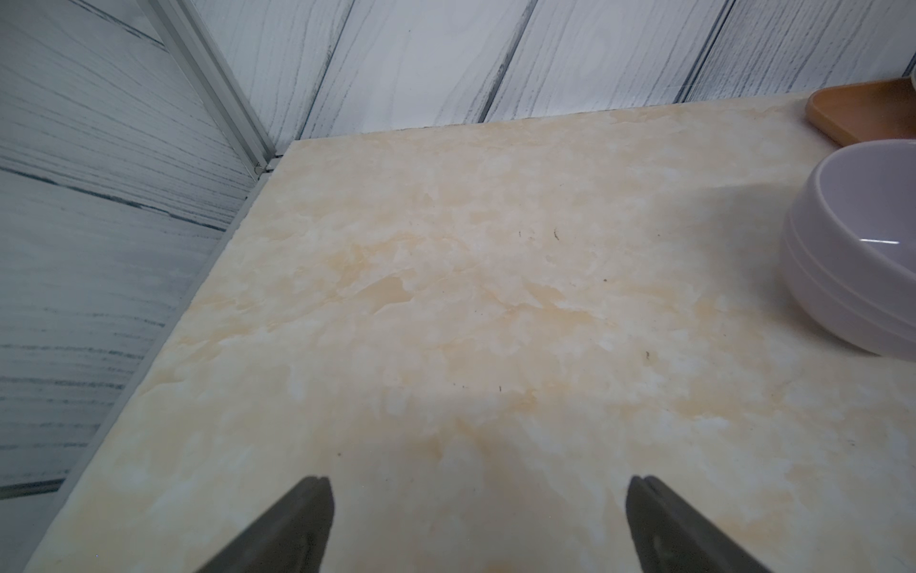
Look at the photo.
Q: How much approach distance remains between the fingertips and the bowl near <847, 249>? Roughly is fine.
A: 7 cm
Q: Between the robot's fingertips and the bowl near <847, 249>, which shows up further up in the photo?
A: the bowl near <847, 249>
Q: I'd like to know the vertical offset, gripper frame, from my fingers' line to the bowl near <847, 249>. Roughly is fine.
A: up: 5 cm
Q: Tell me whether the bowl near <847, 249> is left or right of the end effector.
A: right
